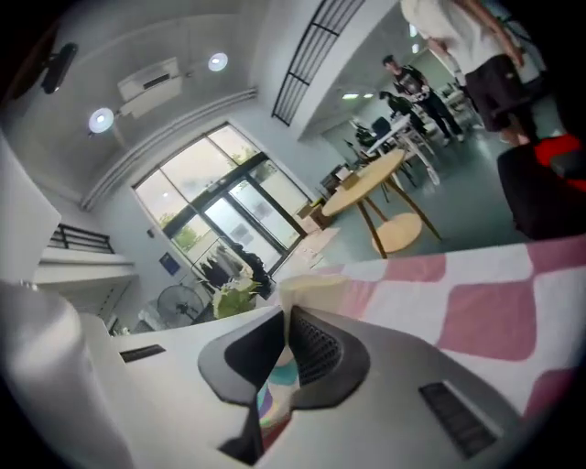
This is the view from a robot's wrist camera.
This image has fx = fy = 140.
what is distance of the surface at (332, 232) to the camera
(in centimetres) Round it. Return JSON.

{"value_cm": 255}

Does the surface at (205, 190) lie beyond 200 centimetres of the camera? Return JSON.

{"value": true}

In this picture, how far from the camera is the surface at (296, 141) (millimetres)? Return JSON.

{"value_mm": 3977}

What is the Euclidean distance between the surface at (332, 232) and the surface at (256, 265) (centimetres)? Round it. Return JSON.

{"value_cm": 172}

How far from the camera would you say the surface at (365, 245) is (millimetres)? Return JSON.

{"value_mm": 1500}

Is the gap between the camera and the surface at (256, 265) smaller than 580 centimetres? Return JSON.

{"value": true}

